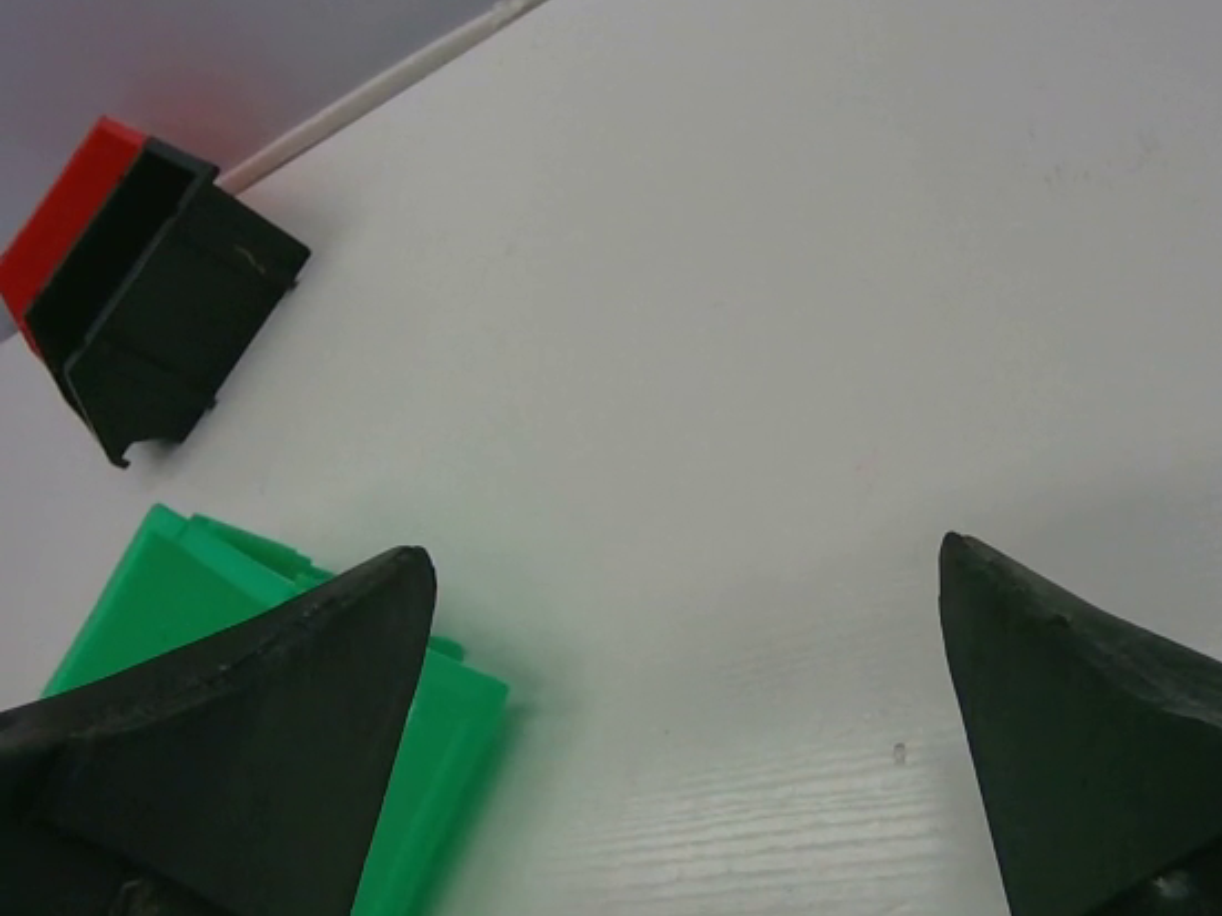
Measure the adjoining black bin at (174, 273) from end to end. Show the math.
Actual size ≈ 14.9 cm
Edge pixels: (80, 415), (232, 197)
Size in the image = √((232 - 80)² + (415 - 197)²) = 266 px
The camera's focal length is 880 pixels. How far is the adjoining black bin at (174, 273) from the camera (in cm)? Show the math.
Distance = focal length · actual size / size in the image = 880 · 14.9 / 266 = 49.3 cm
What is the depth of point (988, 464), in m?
0.267
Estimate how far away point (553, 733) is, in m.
0.308
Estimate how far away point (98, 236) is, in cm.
55.2
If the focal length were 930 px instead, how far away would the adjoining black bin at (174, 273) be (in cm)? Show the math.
Distance = focal length · actual size / size in the image = 930 · 14.9 / 266 = 52.1 cm
